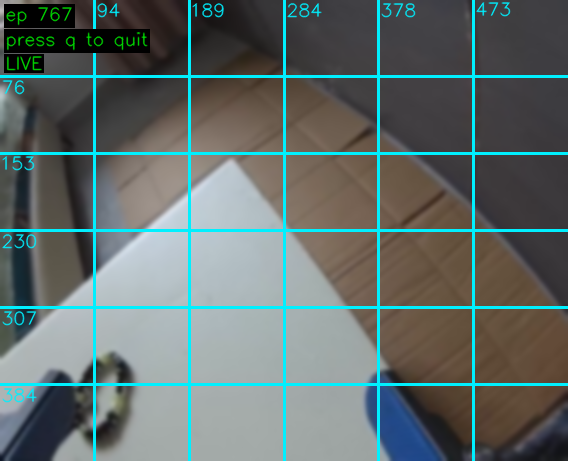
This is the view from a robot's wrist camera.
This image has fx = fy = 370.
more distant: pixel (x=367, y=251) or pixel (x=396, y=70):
pixel (x=367, y=251)
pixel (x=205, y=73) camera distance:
129.7 cm
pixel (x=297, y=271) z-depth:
23.2 cm
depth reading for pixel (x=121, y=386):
23.4 cm
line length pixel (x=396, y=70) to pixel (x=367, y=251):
34.8 cm
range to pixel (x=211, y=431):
19.9 cm
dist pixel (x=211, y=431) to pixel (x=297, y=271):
11.3 cm
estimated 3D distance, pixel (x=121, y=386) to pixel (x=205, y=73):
129.0 cm
